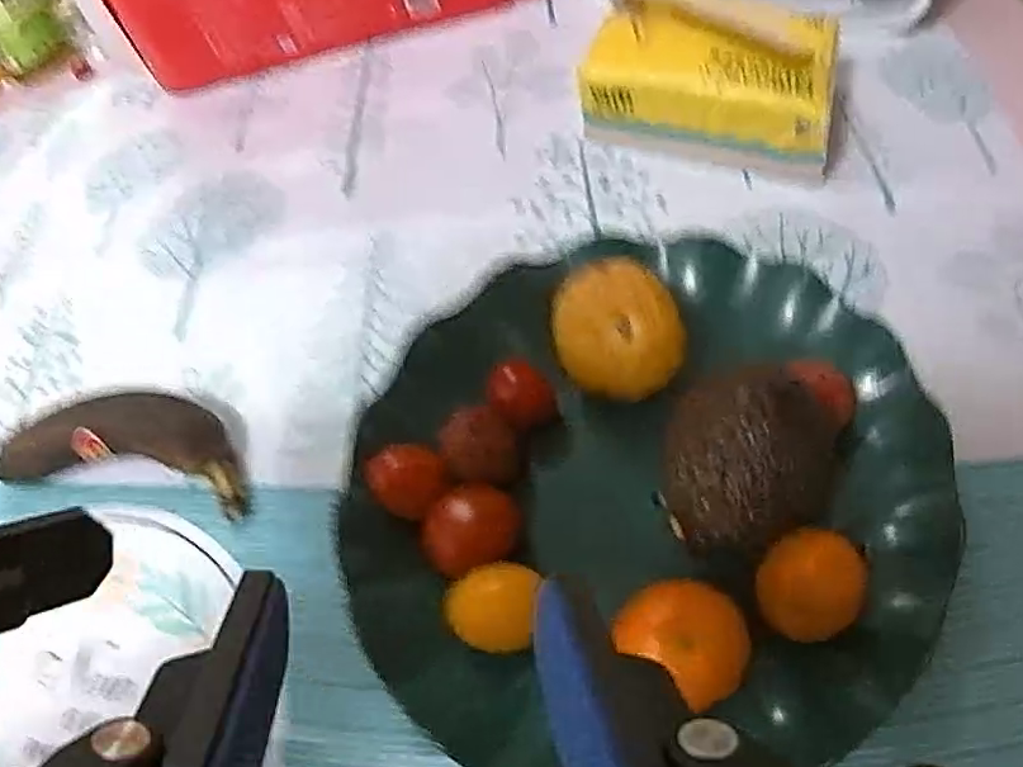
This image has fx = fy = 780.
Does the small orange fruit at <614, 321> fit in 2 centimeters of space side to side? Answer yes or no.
no
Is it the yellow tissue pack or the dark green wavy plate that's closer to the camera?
The closer one is the dark green wavy plate.
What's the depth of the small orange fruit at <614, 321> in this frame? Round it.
Maybe 28 centimeters.
